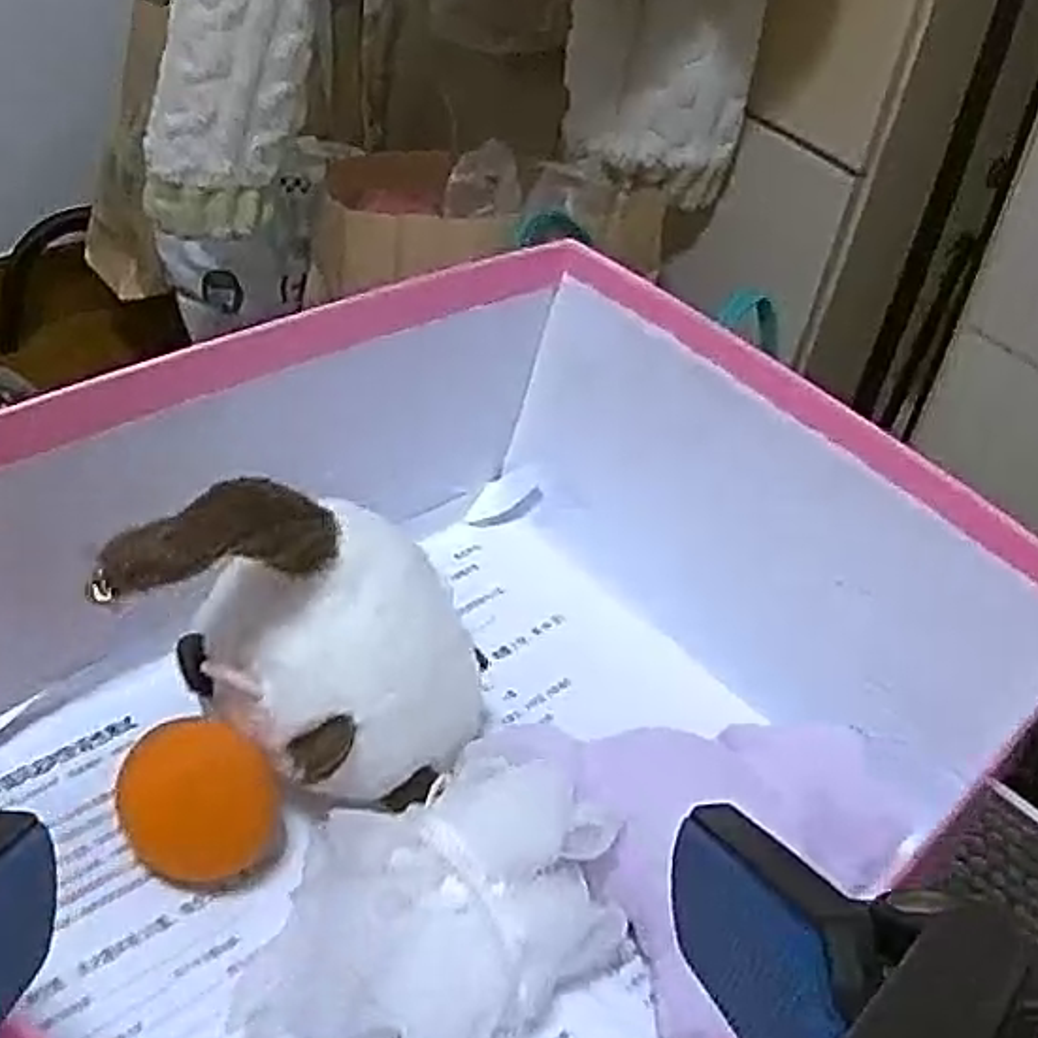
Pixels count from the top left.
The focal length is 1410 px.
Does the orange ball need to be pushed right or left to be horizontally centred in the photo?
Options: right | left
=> right
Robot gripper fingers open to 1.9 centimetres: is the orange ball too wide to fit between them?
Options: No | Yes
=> Yes
